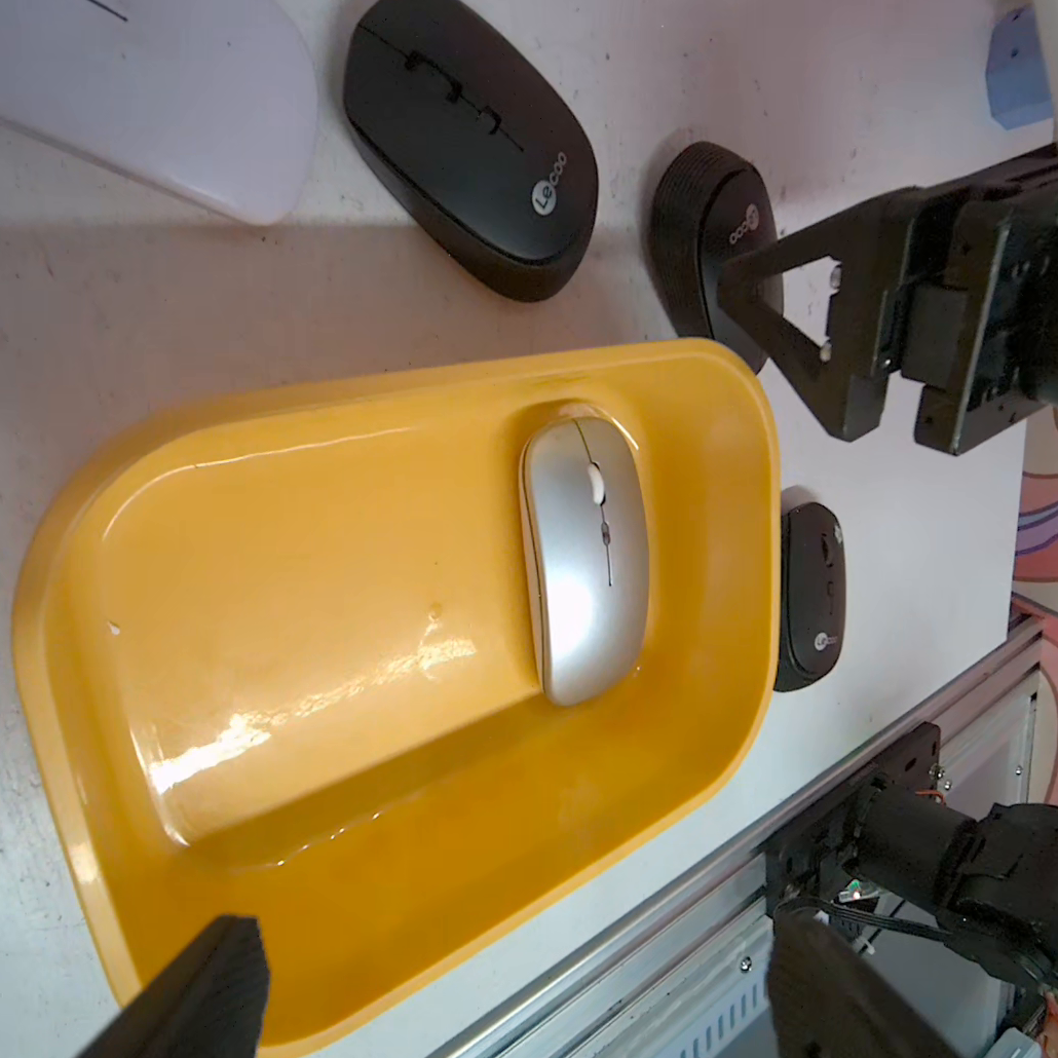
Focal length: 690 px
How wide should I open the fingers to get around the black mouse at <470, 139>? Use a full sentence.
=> The breadth of the black mouse at <470, 139> is about 59 mm.
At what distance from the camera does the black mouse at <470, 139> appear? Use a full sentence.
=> The camera sees the black mouse at <470, 139> at a depth of 211 mm.
